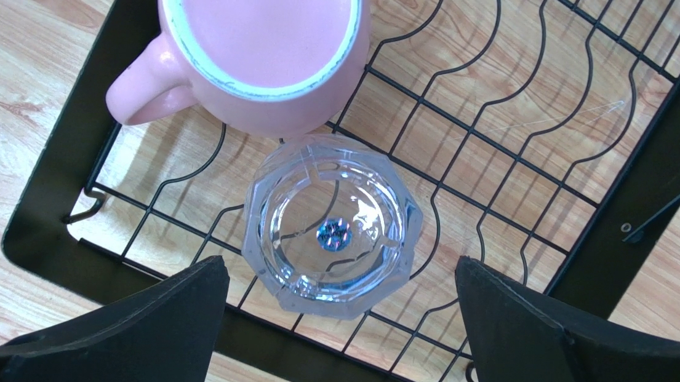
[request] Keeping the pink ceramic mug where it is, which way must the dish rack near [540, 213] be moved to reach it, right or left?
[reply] Left
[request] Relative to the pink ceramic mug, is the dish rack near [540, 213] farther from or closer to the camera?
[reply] Farther
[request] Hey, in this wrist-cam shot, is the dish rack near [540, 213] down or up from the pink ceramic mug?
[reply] Down
